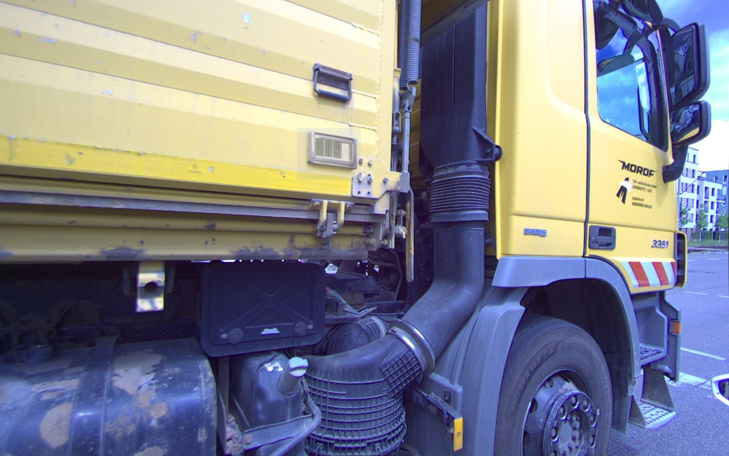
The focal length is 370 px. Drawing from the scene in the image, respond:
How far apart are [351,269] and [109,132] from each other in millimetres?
2342

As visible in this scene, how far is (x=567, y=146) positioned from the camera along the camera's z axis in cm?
164

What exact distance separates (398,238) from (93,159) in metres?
1.67

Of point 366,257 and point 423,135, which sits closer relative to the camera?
point 423,135

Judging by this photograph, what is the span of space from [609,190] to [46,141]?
7.71 ft

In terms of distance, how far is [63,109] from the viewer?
102cm

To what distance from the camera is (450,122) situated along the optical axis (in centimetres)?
174

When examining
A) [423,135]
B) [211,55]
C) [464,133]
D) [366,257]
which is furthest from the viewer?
[366,257]

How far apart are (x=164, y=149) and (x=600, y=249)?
2115 millimetres

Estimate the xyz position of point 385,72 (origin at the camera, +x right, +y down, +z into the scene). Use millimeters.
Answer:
(60, -488, 1203)

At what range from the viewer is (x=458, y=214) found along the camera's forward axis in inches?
63.1

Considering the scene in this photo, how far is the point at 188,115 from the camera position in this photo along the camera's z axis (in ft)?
4.06

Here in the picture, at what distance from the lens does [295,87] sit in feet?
3.78

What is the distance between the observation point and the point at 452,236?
1.66m

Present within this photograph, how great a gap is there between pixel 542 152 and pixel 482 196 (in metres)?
0.31

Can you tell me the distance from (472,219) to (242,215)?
0.99 m

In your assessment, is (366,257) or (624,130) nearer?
(624,130)

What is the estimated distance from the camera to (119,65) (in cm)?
112

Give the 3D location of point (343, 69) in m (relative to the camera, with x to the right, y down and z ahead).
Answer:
(-0.07, -0.48, 1.17)

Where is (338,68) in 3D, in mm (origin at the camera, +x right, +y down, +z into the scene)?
(-91, -486, 1167)

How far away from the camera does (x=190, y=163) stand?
1.25m

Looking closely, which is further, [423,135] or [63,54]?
[423,135]

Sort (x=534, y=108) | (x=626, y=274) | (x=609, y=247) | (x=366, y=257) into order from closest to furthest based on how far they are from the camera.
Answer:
(x=534, y=108) → (x=609, y=247) → (x=626, y=274) → (x=366, y=257)
